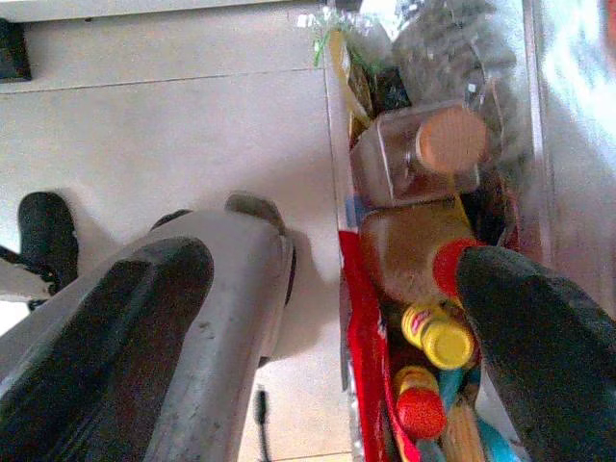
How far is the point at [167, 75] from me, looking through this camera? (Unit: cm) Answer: 57.0 centimeters
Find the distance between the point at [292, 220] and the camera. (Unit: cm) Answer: 59.4 centimeters
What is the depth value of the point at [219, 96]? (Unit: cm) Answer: 57.6 centimeters
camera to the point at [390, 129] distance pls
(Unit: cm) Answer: 24.9 centimeters
